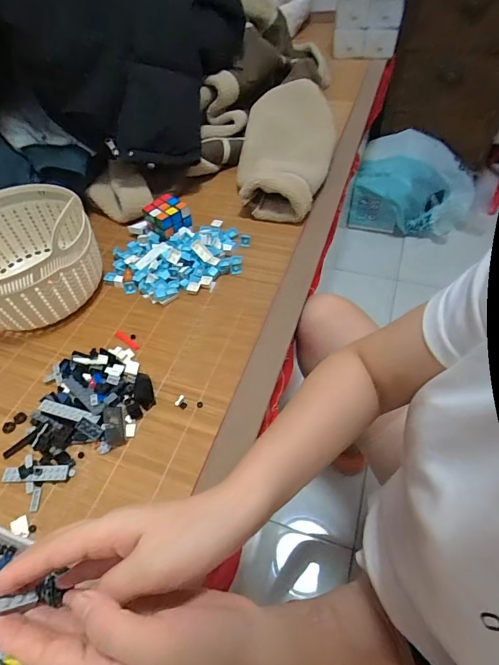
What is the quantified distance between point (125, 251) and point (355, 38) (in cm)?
102.0

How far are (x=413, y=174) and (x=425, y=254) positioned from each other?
30.2 centimetres

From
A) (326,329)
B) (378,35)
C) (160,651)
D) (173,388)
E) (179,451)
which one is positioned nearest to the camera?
(160,651)

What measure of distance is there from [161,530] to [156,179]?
71.1cm

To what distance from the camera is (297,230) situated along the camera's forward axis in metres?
0.708

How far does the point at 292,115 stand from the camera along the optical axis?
88.4 cm

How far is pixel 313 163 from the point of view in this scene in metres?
0.786

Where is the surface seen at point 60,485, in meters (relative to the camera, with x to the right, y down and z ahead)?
(-0.217, 0.176, 0.446)

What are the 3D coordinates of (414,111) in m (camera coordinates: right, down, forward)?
(0.600, -0.806, 1.413)

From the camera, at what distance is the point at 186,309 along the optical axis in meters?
0.603

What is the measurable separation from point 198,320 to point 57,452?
25.5cm

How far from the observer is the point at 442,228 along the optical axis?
136.7 centimetres

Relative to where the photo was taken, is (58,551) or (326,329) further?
(326,329)

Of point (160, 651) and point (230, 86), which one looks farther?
point (230, 86)

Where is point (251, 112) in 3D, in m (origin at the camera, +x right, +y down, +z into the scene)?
(0.005, -0.485, 0.855)

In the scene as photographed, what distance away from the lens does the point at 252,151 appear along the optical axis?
78.5 cm

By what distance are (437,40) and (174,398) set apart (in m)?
1.439

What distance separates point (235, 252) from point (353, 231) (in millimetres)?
884

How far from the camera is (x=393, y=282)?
4.282ft

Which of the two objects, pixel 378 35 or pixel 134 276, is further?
pixel 378 35

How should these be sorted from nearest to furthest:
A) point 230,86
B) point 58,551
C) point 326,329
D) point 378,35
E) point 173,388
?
point 58,551, point 173,388, point 326,329, point 230,86, point 378,35

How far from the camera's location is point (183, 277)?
2.076 ft

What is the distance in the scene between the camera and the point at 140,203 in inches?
30.34
